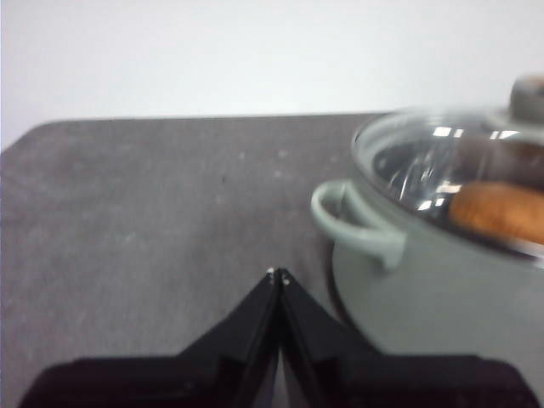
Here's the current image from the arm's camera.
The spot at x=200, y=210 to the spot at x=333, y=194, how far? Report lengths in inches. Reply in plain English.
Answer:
About 9.5 in, straight-line.
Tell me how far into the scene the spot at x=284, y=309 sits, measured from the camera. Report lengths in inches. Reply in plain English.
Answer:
Estimated at 4.1 in.
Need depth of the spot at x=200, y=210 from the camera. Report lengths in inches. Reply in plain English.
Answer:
18.5 in or so.
